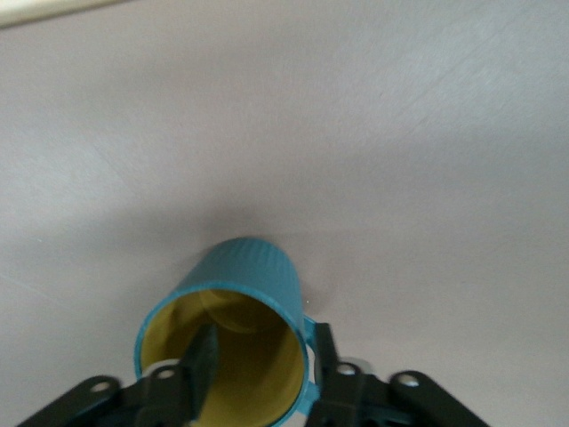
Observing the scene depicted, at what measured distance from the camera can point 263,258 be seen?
199 millimetres

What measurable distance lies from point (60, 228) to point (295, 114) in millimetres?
186

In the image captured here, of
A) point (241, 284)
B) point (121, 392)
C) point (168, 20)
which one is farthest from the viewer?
point (168, 20)

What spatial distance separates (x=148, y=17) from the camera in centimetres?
21.4

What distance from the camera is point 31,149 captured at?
0.233 metres

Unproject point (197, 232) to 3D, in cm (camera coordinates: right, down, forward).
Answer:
(-6.3, 1.2, 24.2)

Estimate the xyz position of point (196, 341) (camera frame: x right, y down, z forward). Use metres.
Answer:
(-0.037, 0.052, 0.140)

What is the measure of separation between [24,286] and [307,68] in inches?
10.20

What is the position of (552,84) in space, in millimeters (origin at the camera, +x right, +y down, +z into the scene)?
(172, -84, 220)

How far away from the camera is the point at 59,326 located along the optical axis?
261mm

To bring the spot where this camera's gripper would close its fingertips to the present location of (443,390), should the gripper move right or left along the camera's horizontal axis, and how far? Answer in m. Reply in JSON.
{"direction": "right", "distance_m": 0.057}

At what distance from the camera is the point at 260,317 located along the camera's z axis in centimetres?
24.2

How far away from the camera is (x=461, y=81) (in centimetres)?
22.2

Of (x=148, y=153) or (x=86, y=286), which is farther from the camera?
(x=86, y=286)

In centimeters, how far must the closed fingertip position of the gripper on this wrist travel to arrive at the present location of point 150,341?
5.5

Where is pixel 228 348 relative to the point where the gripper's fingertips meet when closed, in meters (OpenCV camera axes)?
(-0.027, 0.025, 0.055)

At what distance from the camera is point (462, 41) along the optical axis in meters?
0.217

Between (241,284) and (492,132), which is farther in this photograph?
(492,132)

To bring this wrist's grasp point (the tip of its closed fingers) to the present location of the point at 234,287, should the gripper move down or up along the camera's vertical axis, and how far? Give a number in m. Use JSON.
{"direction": "up", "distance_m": 0.028}

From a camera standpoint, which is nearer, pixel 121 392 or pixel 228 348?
pixel 121 392

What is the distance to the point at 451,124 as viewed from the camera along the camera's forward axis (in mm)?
227

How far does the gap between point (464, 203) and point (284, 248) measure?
5.06 inches

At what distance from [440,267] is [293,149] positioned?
13.3 centimetres

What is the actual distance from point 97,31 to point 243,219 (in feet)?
0.497

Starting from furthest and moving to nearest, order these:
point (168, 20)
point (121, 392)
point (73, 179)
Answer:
point (73, 179) > point (168, 20) > point (121, 392)

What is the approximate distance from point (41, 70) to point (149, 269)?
14.9cm

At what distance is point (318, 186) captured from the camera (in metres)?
0.237
